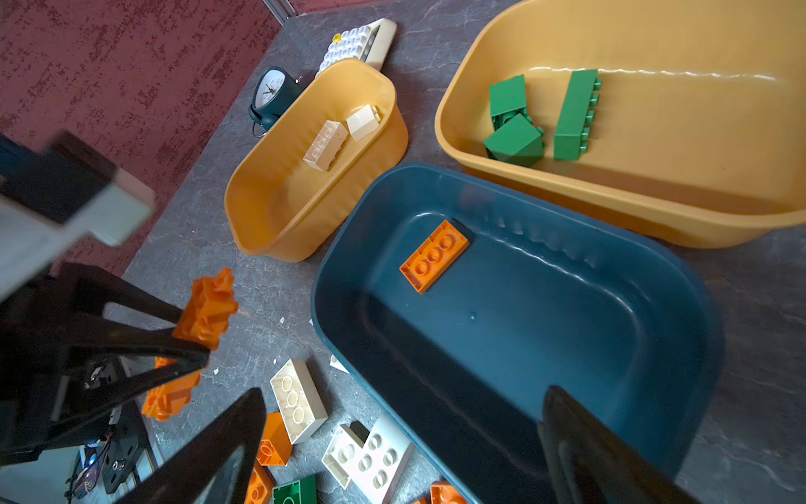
(1) If you cut the photo vertically between the white block at pixel (300, 405) and the green brick at pixel (575, 121), would the green brick at pixel (575, 121) be on the left-hand piece?
Solution: No
(2) Rotate this picture by 180°. Which side is the white block at pixel (300, 405) on relative to the orange brick at pixel (446, 244), right or left?
Solution: Right
(3) I want a half-size crop that excludes the green brick at pixel (575, 121). Which half do I discard, right or left?
Solution: Right
